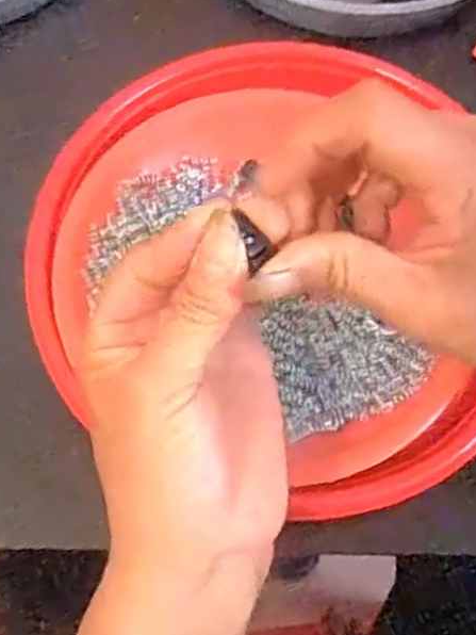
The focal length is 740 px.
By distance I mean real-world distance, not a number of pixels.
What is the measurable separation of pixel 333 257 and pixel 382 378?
0.128m

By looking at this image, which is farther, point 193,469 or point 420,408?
point 420,408

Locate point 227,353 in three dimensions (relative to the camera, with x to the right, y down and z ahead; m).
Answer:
(-0.003, 0.012, 0.253)

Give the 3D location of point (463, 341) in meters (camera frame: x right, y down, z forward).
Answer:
(0.069, 0.007, 0.225)

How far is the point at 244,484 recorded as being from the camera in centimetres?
23.4

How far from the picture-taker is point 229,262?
216 mm

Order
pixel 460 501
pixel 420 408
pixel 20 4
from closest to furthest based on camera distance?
1. pixel 420 408
2. pixel 460 501
3. pixel 20 4

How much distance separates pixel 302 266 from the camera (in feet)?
0.714

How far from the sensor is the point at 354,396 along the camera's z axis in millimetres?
333

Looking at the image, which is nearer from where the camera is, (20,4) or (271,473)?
(271,473)

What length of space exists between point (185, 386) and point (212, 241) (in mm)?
43

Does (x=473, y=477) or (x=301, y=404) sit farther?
(x=473, y=477)

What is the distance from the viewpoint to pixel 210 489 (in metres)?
0.220

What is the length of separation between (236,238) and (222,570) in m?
0.103

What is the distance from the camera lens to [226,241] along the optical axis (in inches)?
8.47

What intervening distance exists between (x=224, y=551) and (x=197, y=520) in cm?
1.7

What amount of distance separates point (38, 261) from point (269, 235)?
15.8 centimetres

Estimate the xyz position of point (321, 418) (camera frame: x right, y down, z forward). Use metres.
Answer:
(0.037, 0.045, 0.331)

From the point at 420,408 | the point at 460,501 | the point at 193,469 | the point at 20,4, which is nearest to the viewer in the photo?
the point at 193,469

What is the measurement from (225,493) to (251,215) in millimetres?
84

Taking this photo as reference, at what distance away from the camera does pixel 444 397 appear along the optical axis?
1.065 feet

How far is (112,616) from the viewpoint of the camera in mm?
237

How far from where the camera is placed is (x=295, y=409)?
0.334 metres
